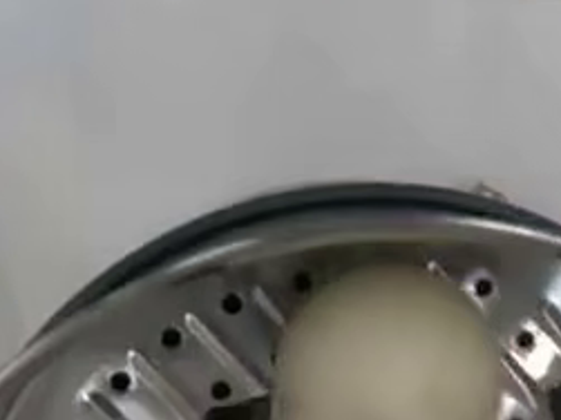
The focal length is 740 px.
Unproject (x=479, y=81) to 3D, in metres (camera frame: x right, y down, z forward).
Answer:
(0.107, -0.069, 0.387)

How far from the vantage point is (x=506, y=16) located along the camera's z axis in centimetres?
38.4

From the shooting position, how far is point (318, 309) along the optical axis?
0.738ft

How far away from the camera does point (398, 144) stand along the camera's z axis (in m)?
0.389

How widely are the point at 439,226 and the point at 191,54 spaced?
0.241 metres

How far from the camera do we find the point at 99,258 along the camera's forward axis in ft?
1.298

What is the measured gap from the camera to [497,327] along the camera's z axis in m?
0.251

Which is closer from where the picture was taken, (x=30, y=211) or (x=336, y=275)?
(x=336, y=275)

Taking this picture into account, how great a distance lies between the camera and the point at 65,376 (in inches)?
9.91

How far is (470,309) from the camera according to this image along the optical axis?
0.223 m

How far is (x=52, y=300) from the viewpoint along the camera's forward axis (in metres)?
0.398

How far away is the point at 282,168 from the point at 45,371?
0.176m

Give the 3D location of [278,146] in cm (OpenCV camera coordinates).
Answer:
(0.0, -3.3, 39.0)

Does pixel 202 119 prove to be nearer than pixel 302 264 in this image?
No

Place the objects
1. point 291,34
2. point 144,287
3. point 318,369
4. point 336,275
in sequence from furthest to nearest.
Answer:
point 291,34 > point 336,275 > point 318,369 > point 144,287

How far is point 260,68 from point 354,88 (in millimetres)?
49

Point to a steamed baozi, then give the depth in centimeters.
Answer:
[381, 371], 20.6 centimeters

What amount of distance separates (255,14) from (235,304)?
18.6cm
